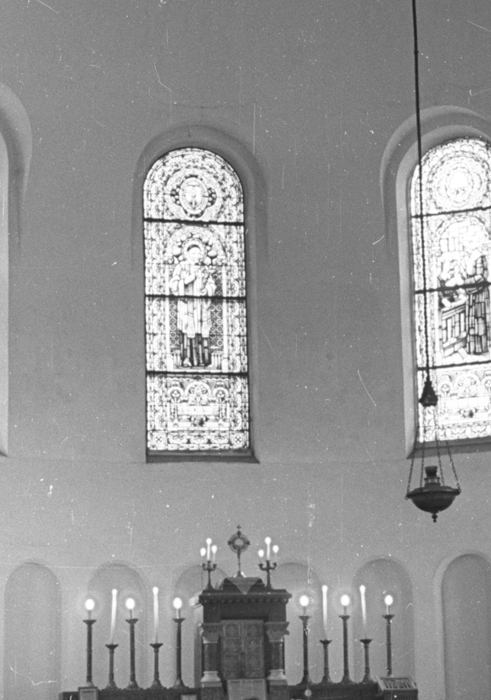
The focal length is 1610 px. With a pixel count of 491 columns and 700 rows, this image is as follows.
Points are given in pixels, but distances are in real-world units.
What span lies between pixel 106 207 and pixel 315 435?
11.0 ft

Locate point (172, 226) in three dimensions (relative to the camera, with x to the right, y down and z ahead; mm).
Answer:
(-816, -1389, 18218)

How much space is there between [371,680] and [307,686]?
3.37 ft

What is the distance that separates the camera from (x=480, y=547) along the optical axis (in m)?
16.7

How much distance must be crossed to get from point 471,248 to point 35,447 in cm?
532

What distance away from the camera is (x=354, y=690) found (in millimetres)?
14613

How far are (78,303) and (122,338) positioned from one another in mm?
600

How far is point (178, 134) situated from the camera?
18145mm

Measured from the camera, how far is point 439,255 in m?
18.2

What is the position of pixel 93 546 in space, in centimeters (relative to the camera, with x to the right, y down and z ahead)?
(-157, 203, 1667)

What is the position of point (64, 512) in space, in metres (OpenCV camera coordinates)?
(-1.86, 1.68, 16.68)

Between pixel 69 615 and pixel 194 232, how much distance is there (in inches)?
180

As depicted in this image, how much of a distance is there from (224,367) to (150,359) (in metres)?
0.83

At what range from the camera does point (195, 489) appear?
1709 cm

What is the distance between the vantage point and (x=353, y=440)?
17.4 metres

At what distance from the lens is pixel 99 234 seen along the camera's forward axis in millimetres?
17596

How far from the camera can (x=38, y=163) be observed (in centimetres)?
1739

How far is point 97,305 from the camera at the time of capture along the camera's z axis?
1744 cm
